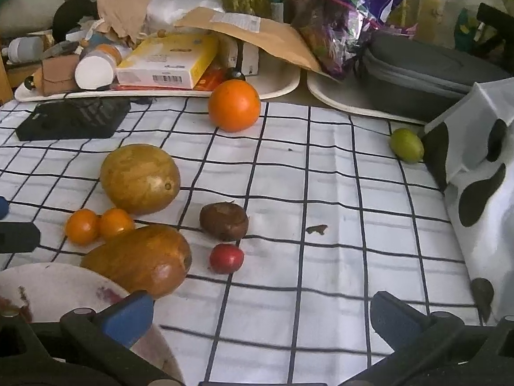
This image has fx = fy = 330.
To slide the green fruit at (405, 143) toward the small red fruit at (226, 257), which way should I push it, right or left, from the camera's view?
left
Scanning sideways across the image, starting from which edge, right or left, would the round brown fruit at (140, 177) turn up later?
right
If this photo were turned upside down, would the small red fruit at (226, 257) show up to the right or left of the green fruit at (405, 143)?
right
Which of the small red fruit at (226, 257) or the round brown fruit at (140, 177) would a compact lightbox less easily hold for photographing?
the round brown fruit
